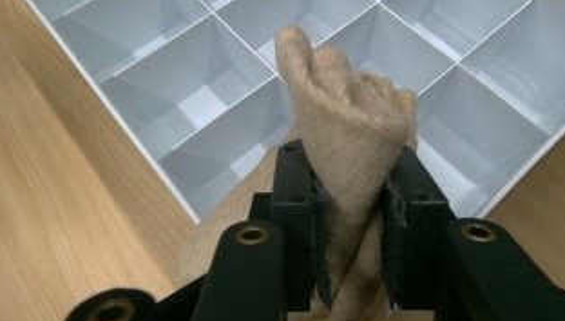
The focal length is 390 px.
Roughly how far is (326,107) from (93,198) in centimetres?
22.3

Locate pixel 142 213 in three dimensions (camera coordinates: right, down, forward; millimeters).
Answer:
(-87, 33, 253)

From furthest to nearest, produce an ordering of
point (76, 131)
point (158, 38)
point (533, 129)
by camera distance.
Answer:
point (158, 38) > point (76, 131) > point (533, 129)

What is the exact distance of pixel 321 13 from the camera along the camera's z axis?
0.289 m

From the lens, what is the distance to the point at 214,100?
0.909ft

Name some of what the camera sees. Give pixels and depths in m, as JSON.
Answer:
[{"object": "beige cloth", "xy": [352, 133], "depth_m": 0.080}]

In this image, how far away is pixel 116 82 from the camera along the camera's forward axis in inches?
9.00

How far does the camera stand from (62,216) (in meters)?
0.257

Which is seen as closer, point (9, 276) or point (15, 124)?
point (9, 276)

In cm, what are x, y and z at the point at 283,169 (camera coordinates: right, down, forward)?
(0.0, 0.2, 8.8)

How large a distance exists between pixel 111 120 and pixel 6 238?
0.312 ft

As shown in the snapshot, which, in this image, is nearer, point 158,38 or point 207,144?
point 207,144

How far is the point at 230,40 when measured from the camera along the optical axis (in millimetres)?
241

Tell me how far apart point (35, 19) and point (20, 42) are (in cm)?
2.4

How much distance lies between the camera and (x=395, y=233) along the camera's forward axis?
7.8cm

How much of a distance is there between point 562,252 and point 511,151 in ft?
0.218

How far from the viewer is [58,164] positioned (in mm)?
271

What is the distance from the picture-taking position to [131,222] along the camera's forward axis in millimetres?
251
